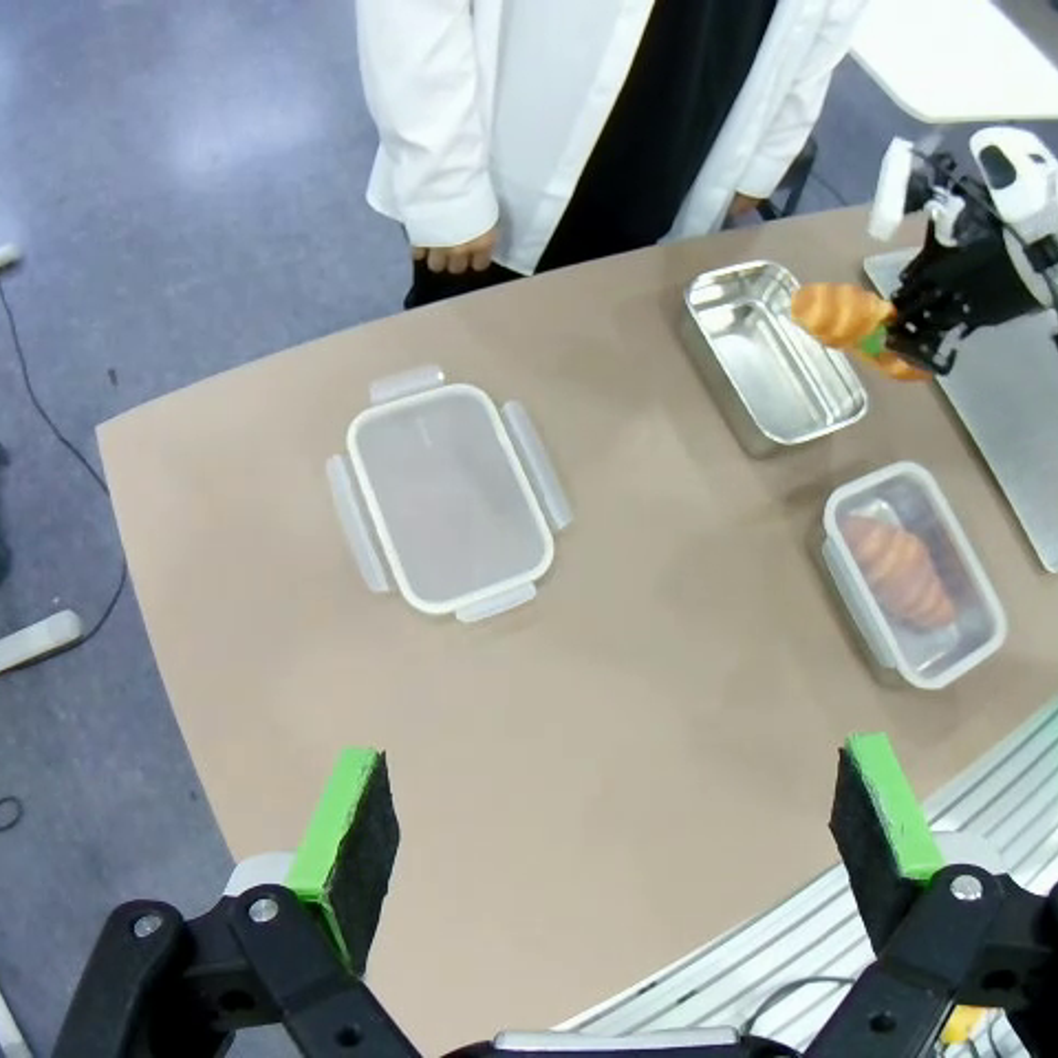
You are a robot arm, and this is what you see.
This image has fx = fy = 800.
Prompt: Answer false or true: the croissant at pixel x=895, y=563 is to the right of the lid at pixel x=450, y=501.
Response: true

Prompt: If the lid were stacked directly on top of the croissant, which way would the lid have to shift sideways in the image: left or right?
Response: right

